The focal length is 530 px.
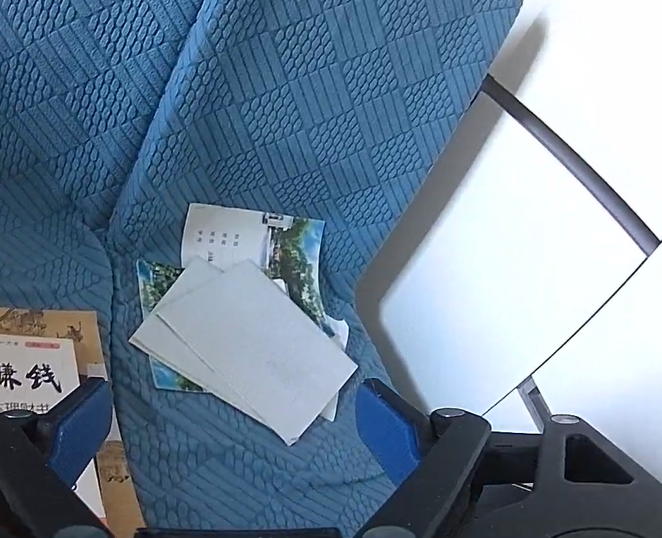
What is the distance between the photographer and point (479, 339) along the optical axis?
71.2cm

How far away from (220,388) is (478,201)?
0.448m

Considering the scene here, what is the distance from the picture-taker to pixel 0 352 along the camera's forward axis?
36.3cm

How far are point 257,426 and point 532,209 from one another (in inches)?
17.51

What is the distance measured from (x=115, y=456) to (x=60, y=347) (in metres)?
0.101

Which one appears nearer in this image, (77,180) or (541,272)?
(77,180)

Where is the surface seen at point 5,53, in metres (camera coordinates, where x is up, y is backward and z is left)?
(0.218, -0.424, 0.315)

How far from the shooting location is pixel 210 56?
48.3 cm

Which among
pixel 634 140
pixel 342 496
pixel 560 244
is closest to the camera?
pixel 342 496

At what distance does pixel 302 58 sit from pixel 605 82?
39.3cm

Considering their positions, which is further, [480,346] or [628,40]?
[480,346]

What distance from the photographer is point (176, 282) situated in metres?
0.581

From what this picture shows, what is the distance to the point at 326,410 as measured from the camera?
574 mm

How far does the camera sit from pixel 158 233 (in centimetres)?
59.4

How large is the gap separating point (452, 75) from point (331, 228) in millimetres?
258

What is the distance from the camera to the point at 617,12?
1.859 feet

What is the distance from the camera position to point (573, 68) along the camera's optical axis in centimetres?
62.8

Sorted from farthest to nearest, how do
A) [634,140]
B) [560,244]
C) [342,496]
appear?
[560,244], [634,140], [342,496]

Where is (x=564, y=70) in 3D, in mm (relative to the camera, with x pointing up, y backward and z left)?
(263, -639, -328)

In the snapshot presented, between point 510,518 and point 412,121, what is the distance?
2.021 ft

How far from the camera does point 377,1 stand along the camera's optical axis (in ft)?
1.721

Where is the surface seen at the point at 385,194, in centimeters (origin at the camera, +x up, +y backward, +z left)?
(9.8, -69.5, -7.4)

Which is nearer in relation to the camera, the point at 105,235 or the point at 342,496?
the point at 342,496
